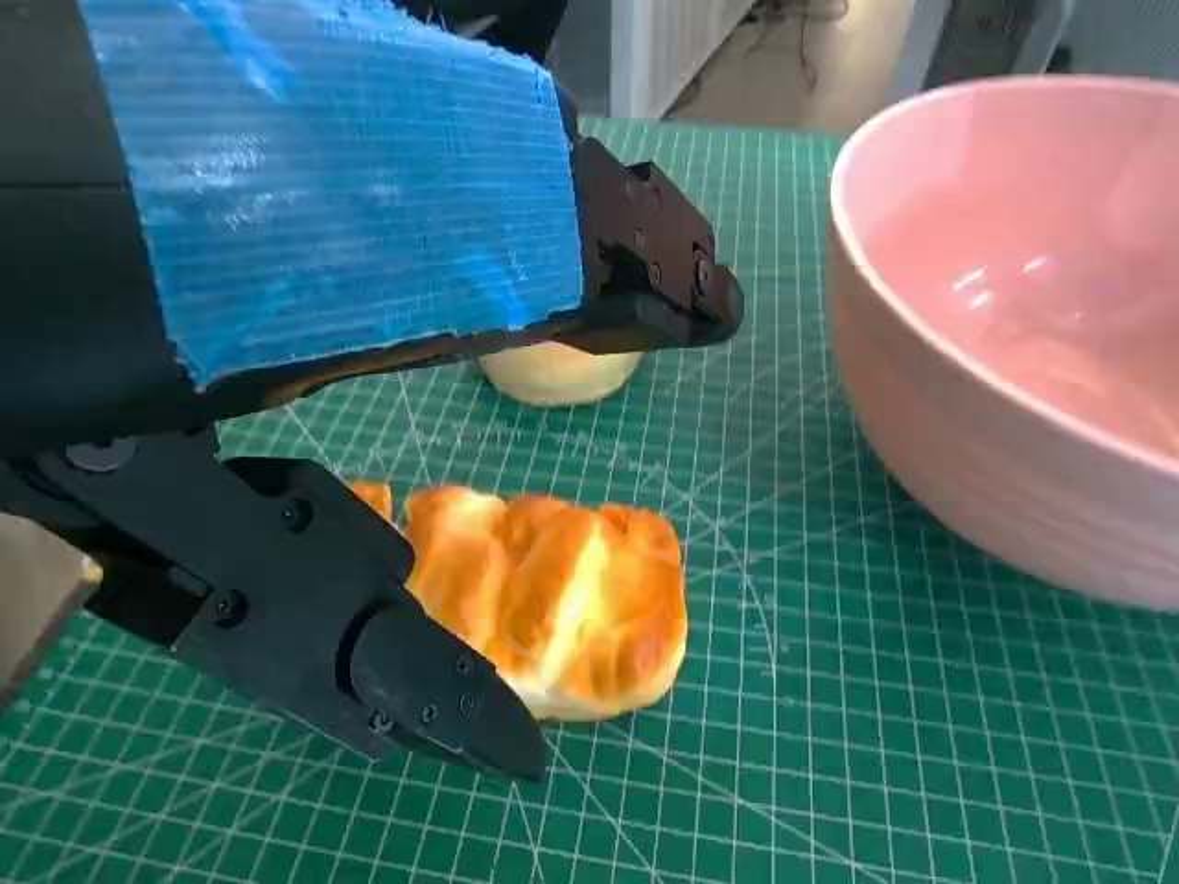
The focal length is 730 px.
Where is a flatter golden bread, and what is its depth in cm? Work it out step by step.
Pixel: (553, 592)
Edges: (545, 496), (545, 721)
Apparent size = 721 - 496 = 225 px
Real size ~ 5.6 cm
Distance from the camera = focal length * real size / apparent size = 730 * 5.6 / 225 = 18.2 cm
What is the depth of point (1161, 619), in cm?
22.0
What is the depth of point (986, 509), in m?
0.18
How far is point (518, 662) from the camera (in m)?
0.17
